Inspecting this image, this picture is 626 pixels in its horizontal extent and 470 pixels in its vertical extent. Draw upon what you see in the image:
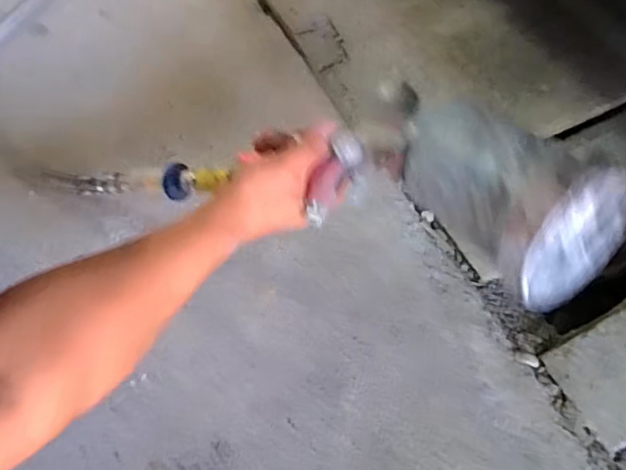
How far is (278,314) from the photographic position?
0.564 meters

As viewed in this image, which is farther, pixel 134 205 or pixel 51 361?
pixel 134 205

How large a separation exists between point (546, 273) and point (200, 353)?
335mm

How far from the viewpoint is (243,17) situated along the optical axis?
0.785 m

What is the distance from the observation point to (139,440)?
0.512 meters

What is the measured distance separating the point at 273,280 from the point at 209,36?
1.291ft

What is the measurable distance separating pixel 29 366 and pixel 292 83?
48.6cm

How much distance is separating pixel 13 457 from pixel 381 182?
449mm

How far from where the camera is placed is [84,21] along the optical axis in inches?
31.90

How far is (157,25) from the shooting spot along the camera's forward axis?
80.4 cm

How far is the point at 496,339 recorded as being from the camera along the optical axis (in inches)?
21.81

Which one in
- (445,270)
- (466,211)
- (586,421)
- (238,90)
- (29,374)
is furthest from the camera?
(238,90)

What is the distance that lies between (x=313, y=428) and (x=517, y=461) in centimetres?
18.0

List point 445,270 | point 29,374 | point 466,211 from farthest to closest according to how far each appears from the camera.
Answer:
point 445,270, point 466,211, point 29,374

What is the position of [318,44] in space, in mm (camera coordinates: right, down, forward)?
(7, -252, 737)

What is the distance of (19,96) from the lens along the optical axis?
28.86 inches

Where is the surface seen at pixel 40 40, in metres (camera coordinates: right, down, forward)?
(-0.385, -0.274, 0.785)

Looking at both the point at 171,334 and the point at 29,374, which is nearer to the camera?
the point at 29,374

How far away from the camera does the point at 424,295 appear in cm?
56.8

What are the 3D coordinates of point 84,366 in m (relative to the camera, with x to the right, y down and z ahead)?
(-0.141, 0.081, 0.346)

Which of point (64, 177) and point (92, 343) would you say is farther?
point (64, 177)

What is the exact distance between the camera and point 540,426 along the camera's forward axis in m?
0.516

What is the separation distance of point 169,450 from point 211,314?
0.131 meters
